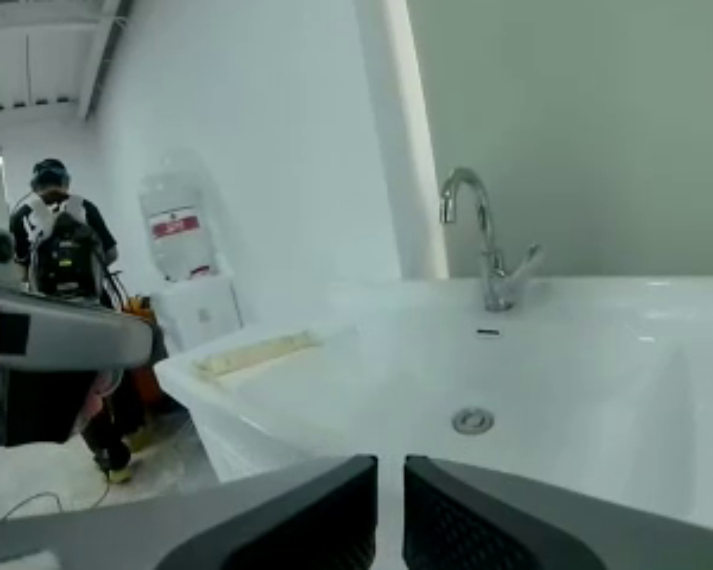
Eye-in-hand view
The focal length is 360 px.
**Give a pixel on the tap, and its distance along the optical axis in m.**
(495, 288), 0.590 m

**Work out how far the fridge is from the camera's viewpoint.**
I don't see any fridge in this image.

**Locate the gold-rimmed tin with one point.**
I don't see the gold-rimmed tin anywhere in the frame.

